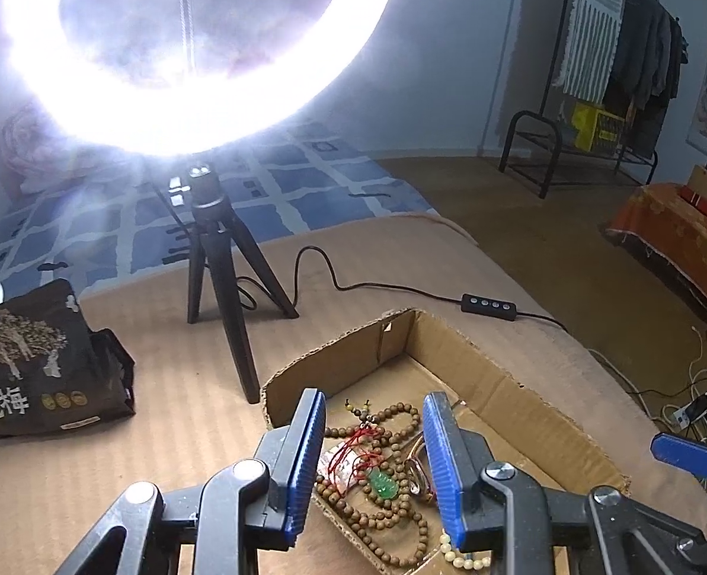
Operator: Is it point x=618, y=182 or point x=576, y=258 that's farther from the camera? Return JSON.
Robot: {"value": "point x=618, y=182"}
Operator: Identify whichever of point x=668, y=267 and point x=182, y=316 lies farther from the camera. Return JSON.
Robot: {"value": "point x=668, y=267"}
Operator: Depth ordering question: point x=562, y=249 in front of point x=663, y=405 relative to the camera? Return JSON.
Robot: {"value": false}
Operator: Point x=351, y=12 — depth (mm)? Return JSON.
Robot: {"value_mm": 181}
